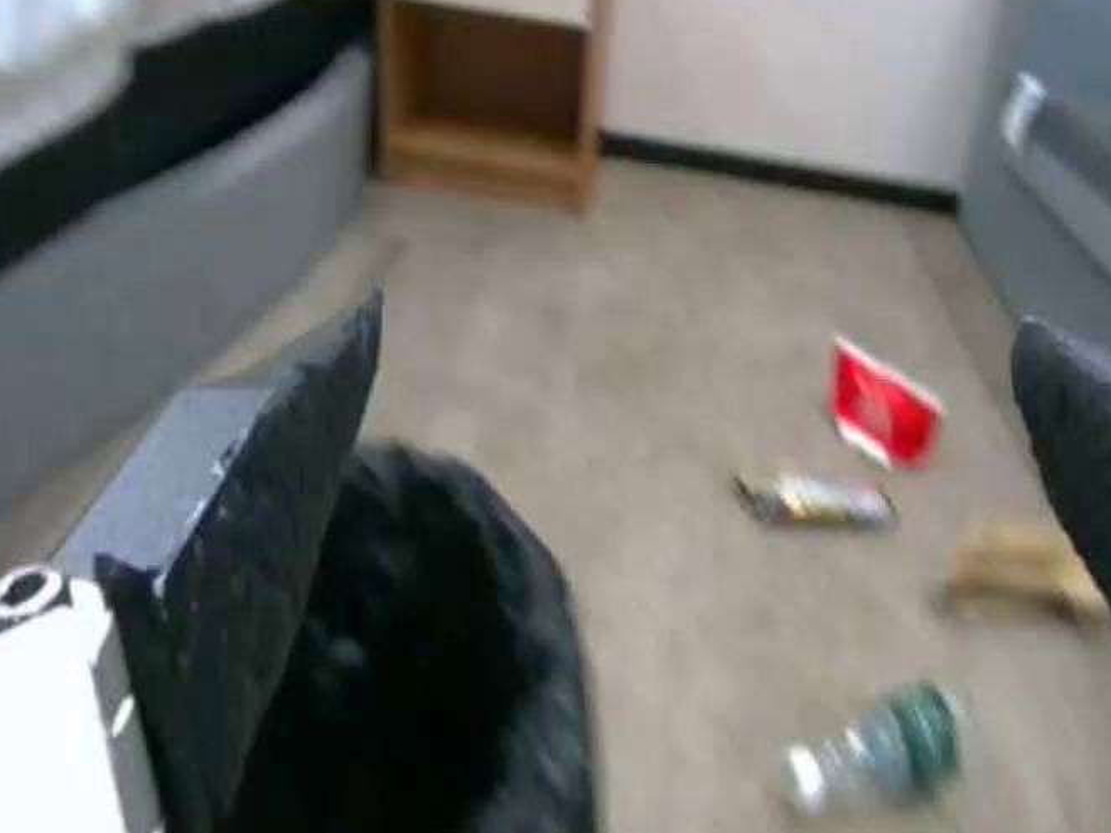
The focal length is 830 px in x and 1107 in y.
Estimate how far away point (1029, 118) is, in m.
1.459
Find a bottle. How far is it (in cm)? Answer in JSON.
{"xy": [894, 756], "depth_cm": 68.1}
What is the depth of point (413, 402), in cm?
105.0
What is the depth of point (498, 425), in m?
1.037
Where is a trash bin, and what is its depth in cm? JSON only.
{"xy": [427, 730], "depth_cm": 50.0}
